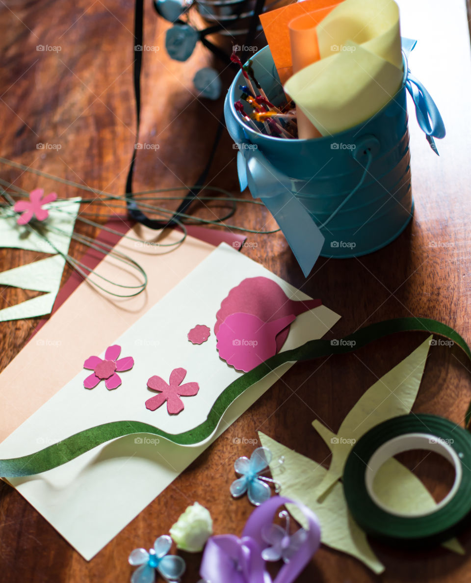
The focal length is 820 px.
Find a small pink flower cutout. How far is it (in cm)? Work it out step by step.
Pixel: (170, 391)
Opposite edges: (145, 403), (196, 382)
Apparent span = √((196 - 145)² + (403 - 382)²) = 55 px
Actual span ≈ 3.7 cm
Depth = focal length · actual span / apparent span = 820 · 3.7 / 55 = 55.2 cm
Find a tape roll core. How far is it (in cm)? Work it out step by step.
Pixel: (409, 446)
Opposite edges: (365, 473), (459, 460)
Apparent span = √((459 - 365)² + (473 - 460)²) = 95 px
Actual span ≈ 5.6 cm
Depth = focal length · actual span / apparent span = 820 · 5.6 / 95 = 48.3 cm
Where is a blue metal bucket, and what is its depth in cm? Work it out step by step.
Pixel: (340, 169)
Opposite edges: (236, 76), (405, 226)
Apparent span = √((405 - 236)² + (226 - 76)²) = 226 px
Actual span ≈ 14.8 cm
Depth = focal length · actual span / apparent span = 820 · 14.8 / 226 = 53.7 cm
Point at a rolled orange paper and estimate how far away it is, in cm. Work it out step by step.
Pixel: (305, 56)
Opposite edges: (303, 3), (303, 138)
Apparent span = 138 - 3 = 135 px
Actual span ≈ 8.3 cm
Depth = focal length · actual span / apparent span = 820 · 8.3 / 135 = 50.4 cm
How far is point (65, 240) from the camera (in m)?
0.681
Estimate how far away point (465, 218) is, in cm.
59.3
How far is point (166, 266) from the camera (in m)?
0.637
